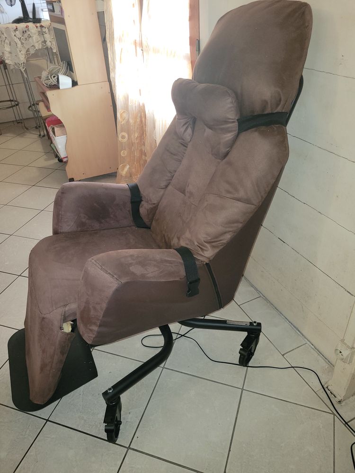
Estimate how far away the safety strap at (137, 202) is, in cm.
154.2
